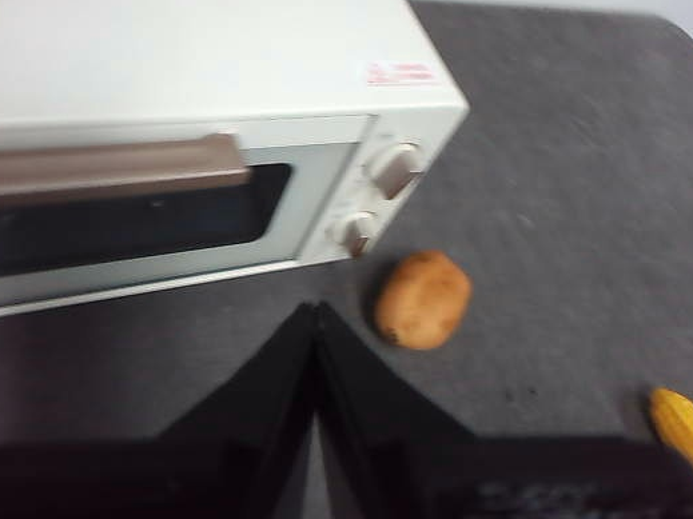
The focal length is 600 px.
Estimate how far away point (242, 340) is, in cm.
45.8
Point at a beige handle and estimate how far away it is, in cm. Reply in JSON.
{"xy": [46, 175], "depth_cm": 26.9}
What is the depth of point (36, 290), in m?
0.391
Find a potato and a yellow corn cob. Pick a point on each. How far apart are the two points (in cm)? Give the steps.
Potato: pixel (423, 299), depth ≈ 46.0 cm
Yellow corn cob: pixel (684, 426), depth ≈ 48.9 cm
Difference across the image ≈ 23.9 cm
Depth difference = 48.9 - 46.0 = 2.9 cm
Total distance = √(difference across the image² + depth difference²) = √(23.9² + 2.9²) = 24.1 cm
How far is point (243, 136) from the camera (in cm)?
32.0
